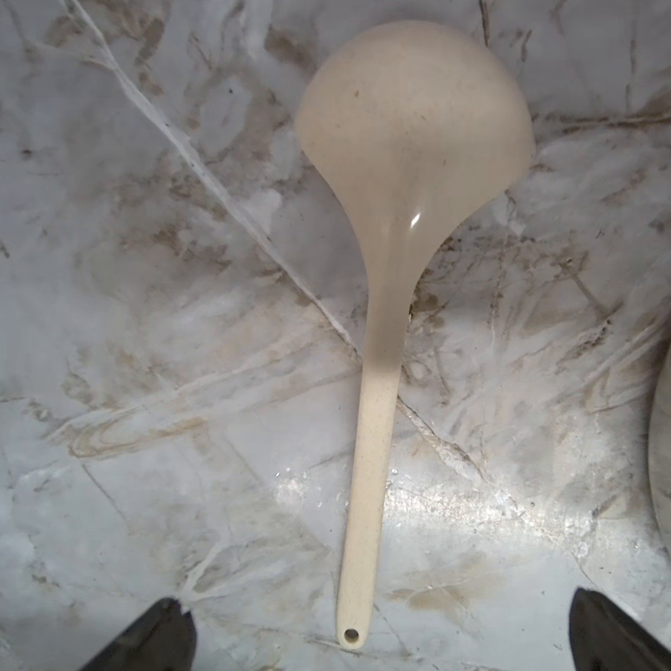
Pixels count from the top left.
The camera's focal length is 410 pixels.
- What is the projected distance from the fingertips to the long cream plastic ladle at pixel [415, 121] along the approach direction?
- ~3.4 in
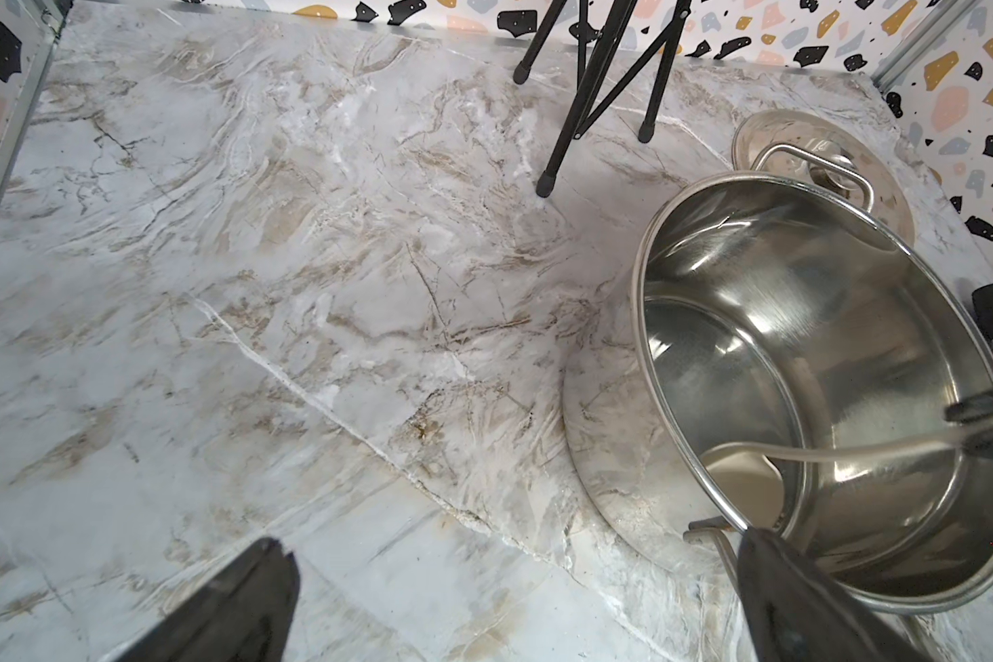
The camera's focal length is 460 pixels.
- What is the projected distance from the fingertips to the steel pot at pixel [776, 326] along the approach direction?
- ~12.7 in
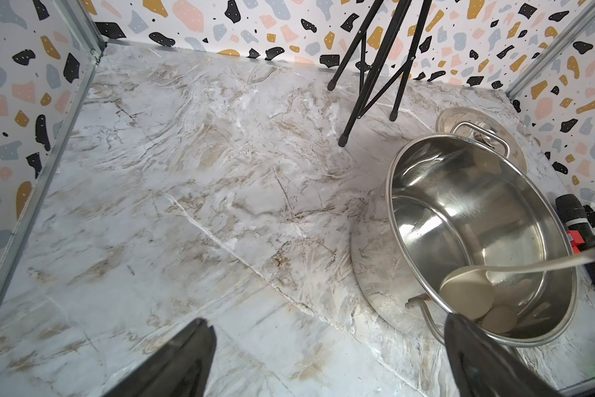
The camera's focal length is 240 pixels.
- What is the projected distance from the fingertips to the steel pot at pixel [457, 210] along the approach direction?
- ~13.1 in
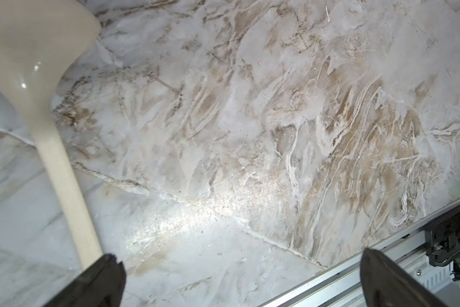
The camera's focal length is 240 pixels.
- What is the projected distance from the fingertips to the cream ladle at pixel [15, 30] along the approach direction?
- ~3.8 in
